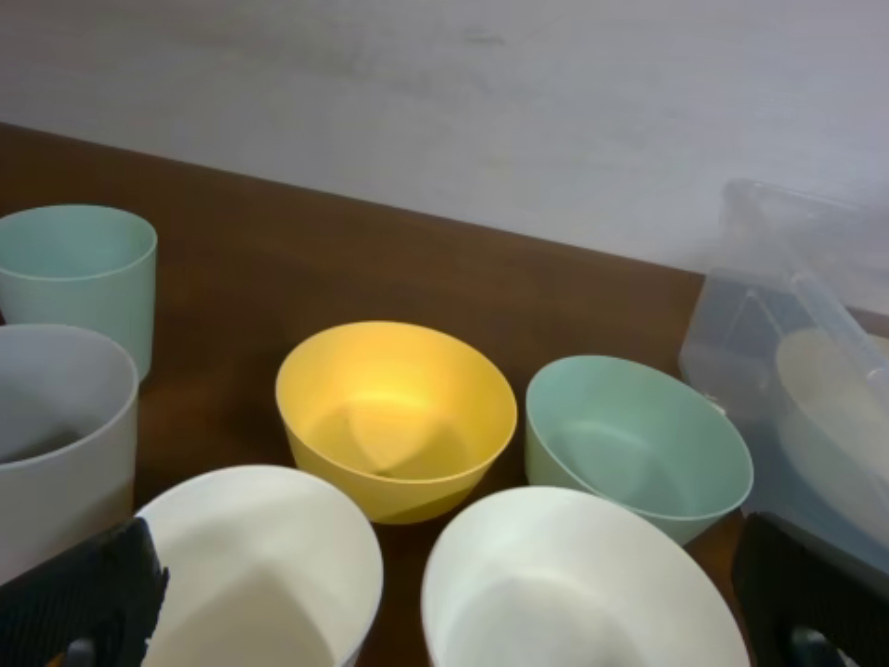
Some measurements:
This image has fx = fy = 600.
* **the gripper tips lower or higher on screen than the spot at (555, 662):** higher
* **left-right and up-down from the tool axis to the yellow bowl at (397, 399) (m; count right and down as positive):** [-0.03, 0.12]
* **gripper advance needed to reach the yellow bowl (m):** 0.24
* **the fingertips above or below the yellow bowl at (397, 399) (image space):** below
